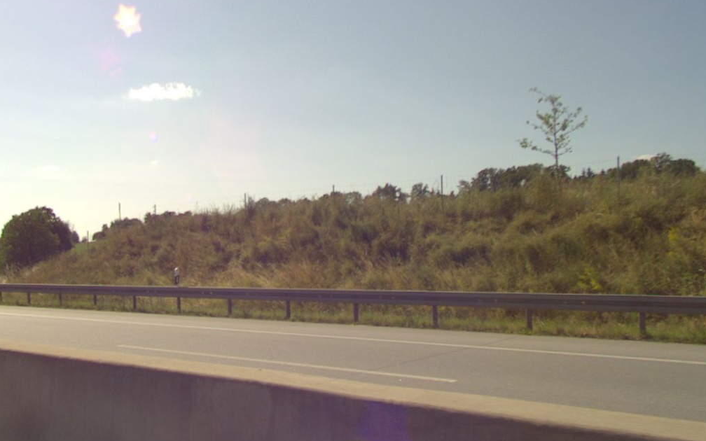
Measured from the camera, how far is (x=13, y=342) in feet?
38.7

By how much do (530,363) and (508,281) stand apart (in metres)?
9.33

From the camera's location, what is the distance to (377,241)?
2316 centimetres

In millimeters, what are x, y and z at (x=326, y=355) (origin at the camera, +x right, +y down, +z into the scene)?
(-406, 1941, 10321)

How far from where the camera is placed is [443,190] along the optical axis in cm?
2453

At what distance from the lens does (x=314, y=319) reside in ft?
56.8

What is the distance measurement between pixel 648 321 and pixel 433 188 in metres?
9.36

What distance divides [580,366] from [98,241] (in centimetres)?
2837

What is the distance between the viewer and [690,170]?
20.9 metres

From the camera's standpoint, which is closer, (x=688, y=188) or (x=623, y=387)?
(x=623, y=387)

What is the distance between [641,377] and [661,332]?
221 inches

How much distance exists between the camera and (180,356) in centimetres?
1006

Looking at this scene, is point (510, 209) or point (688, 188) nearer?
point (688, 188)

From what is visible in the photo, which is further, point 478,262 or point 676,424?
point 478,262

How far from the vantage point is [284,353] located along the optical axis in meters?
10.7

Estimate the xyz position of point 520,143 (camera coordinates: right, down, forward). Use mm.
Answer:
(6367, -2888, 29363)

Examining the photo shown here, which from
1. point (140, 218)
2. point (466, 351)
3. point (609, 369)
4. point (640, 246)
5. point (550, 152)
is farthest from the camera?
point (140, 218)

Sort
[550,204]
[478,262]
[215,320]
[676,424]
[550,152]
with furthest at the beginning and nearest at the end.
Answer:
[550,152] → [550,204] → [478,262] → [215,320] → [676,424]

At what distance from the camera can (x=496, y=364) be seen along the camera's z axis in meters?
9.68

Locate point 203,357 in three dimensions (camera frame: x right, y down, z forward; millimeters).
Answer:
(-2181, 1949, 9959)

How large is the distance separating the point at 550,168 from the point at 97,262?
62.4ft

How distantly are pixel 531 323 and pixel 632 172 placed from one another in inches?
345

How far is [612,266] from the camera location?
19194 mm
